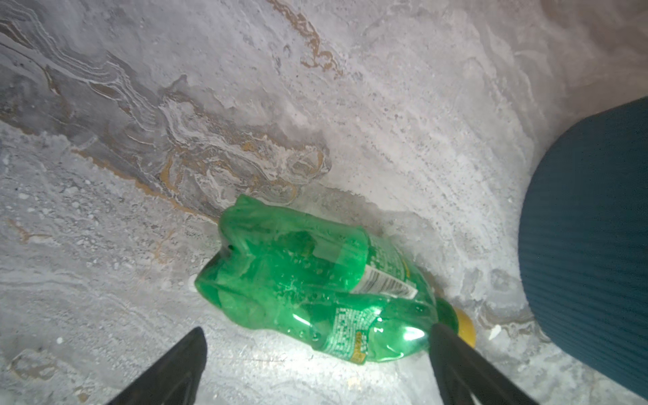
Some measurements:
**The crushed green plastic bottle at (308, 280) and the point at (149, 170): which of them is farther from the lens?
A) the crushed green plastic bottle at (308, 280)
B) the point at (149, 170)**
B

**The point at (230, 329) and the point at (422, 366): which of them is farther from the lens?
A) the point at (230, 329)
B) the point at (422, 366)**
B

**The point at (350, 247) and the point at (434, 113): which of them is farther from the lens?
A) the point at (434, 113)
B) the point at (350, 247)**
A

